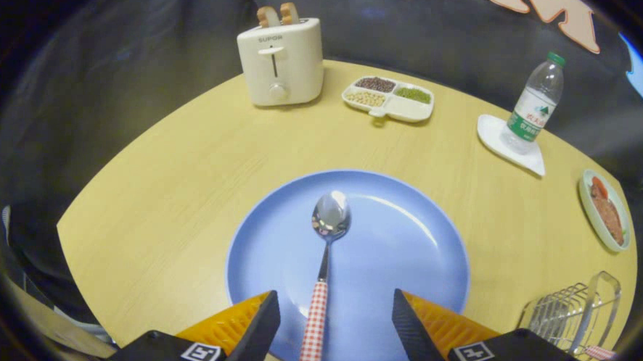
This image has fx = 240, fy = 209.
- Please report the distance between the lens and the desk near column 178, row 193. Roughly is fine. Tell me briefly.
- That's 28 cm.
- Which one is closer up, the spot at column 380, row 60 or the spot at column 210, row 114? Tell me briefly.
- That's the spot at column 210, row 114.
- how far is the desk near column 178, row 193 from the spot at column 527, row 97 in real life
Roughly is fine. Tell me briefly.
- Straight line: 54 cm.
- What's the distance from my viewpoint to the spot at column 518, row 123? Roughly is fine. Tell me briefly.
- I'd say 28 cm.
